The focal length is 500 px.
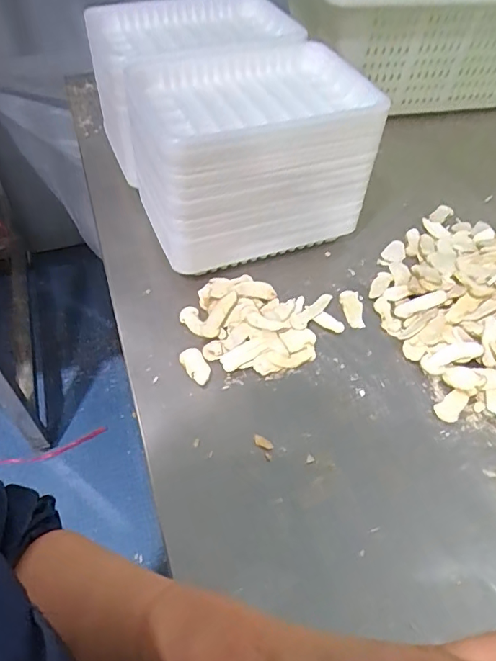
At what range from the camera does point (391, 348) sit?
1.730 feet

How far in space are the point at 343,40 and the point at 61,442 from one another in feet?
3.363

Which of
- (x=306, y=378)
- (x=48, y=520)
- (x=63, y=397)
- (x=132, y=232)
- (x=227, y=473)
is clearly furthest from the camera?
(x=63, y=397)

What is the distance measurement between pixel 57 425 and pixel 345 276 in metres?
0.921

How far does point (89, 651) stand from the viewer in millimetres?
260

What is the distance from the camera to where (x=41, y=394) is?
1347 mm

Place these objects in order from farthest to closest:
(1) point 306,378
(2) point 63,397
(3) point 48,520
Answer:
(2) point 63,397 → (1) point 306,378 → (3) point 48,520

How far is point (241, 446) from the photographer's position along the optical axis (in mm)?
449

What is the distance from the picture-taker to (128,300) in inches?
21.99

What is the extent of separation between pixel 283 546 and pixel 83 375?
1.077m

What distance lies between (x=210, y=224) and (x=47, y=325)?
1.103m

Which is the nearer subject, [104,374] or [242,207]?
[242,207]

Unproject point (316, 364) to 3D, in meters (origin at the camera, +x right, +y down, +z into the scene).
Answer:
(0.070, 0.035, 0.509)

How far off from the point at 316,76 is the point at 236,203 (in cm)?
18.5

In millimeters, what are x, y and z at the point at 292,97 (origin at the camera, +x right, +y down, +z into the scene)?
(50, -261, 562)

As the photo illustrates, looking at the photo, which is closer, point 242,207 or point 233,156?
point 233,156

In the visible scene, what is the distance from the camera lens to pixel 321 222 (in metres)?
0.574

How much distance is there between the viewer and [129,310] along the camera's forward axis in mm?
549

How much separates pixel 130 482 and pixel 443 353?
2.906ft

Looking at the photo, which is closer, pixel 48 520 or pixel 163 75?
pixel 48 520

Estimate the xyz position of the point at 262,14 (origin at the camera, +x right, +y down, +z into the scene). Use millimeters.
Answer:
(19, -415, 659)

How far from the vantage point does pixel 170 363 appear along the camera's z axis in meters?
0.501

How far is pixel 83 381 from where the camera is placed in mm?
1354
